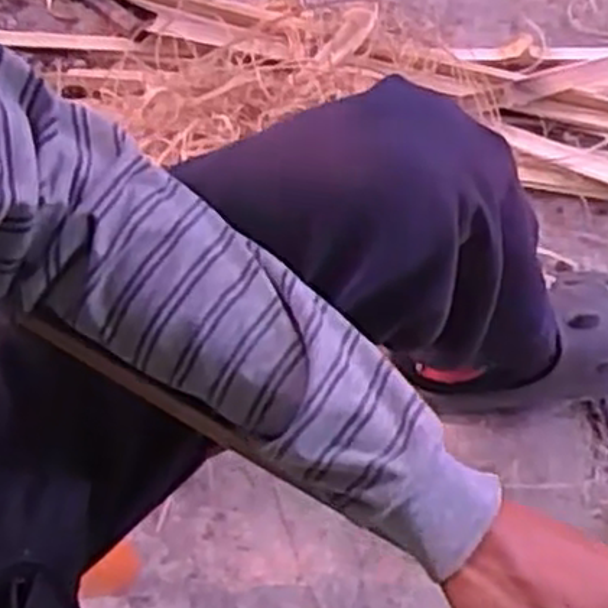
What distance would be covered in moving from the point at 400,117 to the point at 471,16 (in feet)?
2.49

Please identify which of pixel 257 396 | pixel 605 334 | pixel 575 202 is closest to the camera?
pixel 257 396

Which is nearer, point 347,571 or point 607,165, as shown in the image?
point 347,571

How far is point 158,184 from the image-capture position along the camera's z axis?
50.1cm

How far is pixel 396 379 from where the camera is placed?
0.46 meters

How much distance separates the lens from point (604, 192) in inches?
42.02

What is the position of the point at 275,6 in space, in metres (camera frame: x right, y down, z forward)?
(-0.036, -0.364, 1.158)

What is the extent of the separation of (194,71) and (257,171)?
58.7 cm

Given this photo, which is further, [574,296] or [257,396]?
[574,296]

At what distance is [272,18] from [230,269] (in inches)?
28.63

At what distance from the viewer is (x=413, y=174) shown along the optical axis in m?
0.48

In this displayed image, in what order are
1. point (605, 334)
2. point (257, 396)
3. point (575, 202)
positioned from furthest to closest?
point (575, 202), point (605, 334), point (257, 396)

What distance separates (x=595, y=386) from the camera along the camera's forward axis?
97.7 cm

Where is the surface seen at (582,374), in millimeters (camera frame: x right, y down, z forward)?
(277, 70, 963)

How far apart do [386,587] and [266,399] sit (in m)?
0.55

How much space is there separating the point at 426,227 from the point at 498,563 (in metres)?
0.16

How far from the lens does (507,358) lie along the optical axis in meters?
0.83

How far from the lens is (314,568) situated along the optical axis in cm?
95.5

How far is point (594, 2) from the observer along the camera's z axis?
3.896 feet

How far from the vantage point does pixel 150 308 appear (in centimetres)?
46.8

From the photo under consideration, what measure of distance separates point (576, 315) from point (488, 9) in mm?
461

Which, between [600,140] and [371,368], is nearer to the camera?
[371,368]

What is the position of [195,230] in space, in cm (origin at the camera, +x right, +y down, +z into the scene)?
(-5.4, -3.7, 48.6)
